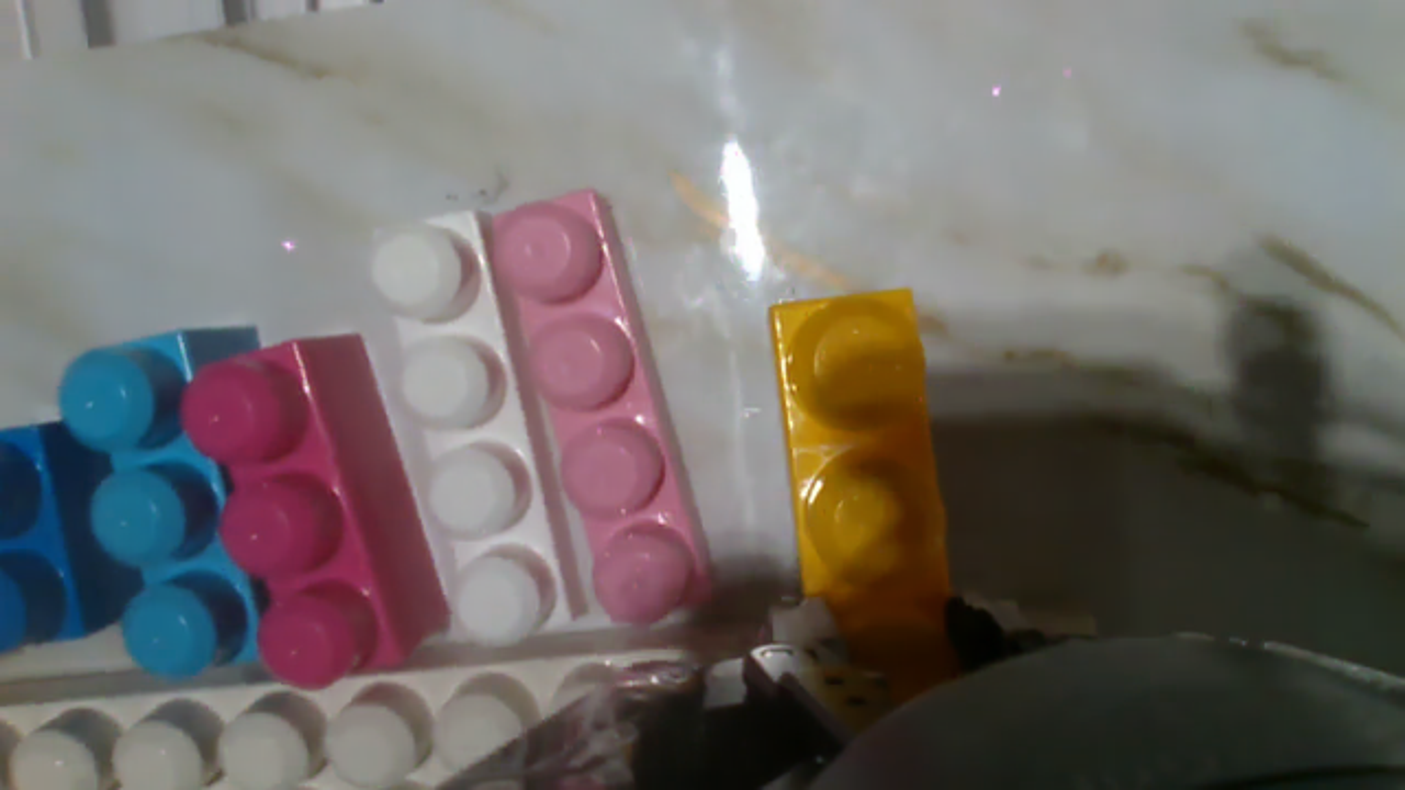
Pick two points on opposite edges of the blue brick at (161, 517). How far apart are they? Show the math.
Real size ~ 9.0 cm
Edges: (158, 336), (164, 671)
Apparent size = sqrt((164 - 158)**2 + (671 - 336)**2) = 335 px
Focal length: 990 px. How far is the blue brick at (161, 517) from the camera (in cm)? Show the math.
Distance = focal length * real size / apparent size = 990 * 9.0 / 335 = 26.6 cm
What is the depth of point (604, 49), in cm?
29.2
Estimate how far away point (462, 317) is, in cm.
28.3
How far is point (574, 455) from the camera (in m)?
0.273
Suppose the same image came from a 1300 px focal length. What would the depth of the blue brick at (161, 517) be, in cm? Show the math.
Distance = focal length * real size / apparent size = 1300 * 9.0 / 335 = 34.9 cm
